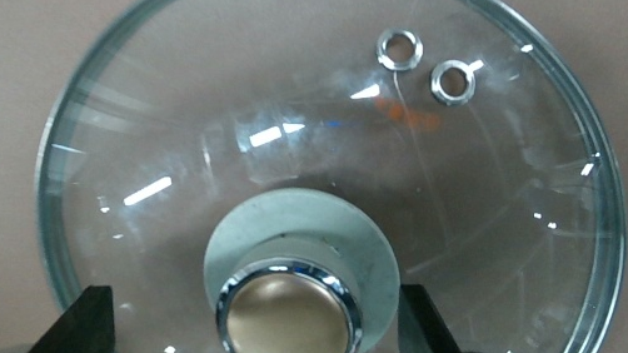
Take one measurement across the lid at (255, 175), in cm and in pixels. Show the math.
True size: about 23.6 cm
Edge pixels: (38, 175), (618, 175)
Size in pixels = 618 - 38 = 580 px
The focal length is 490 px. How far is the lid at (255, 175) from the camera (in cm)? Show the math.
Depth = focal length * true size / size in pixels = 490 * 23.6 / 580 = 19.9 cm
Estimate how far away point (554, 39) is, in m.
0.18
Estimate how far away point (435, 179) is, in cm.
19.0
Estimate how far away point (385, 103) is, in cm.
18.8
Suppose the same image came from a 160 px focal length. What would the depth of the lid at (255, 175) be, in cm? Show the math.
Depth = focal length * true size / size in pixels = 160 * 23.6 / 580 = 6.5 cm
